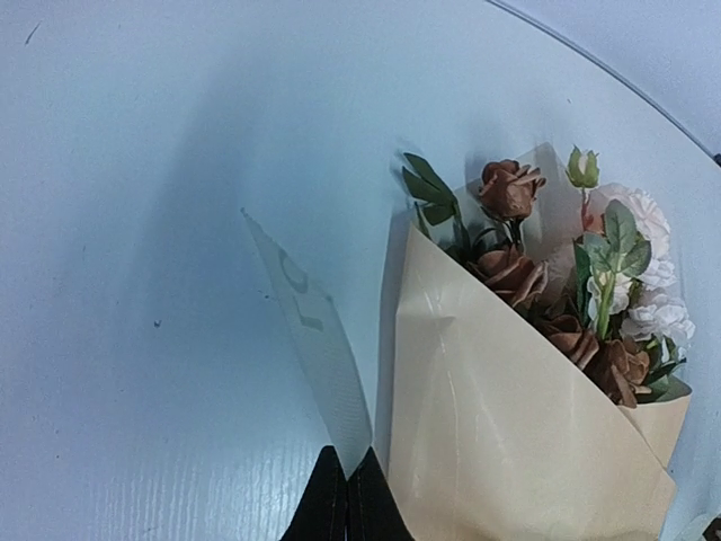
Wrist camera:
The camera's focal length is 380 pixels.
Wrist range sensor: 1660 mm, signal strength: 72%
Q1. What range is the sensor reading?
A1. 1660 mm

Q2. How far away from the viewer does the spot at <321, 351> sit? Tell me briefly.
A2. Close to 20 cm.

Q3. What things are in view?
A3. Wrapped bouquet, translucent strip, black gripper tips, pale surface

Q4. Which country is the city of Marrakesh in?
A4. Marrakesh is in Morocco.

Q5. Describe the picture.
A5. Black gripper tips meet at the base of a thin translucent strip over a pale bluish surface, beside a bouquet of brown and pale flowers wrapped in beige paper.

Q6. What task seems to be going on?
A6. Handling a thin, translucent strip

